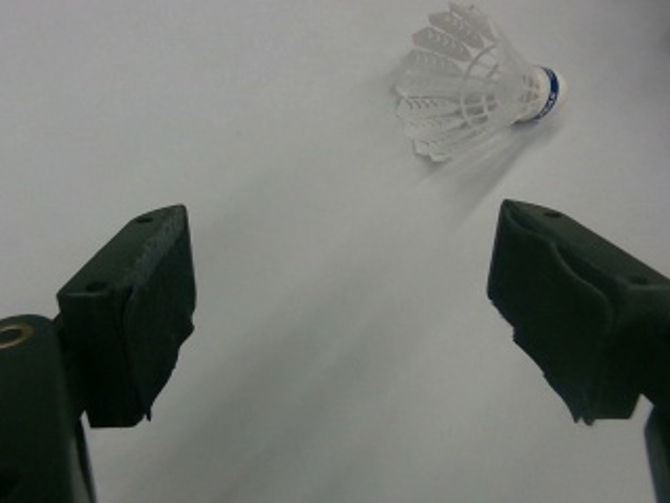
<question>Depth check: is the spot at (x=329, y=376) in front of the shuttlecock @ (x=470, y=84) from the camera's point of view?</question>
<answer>yep</answer>
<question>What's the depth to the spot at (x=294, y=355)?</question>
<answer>17.4 centimetres</answer>
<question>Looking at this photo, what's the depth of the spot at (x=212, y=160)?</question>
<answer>20.3 centimetres</answer>
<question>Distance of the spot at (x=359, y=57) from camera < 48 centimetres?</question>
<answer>yep</answer>
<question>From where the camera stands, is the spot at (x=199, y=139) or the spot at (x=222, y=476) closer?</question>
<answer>the spot at (x=222, y=476)</answer>
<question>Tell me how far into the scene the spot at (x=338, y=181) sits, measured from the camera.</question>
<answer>21.0 centimetres</answer>
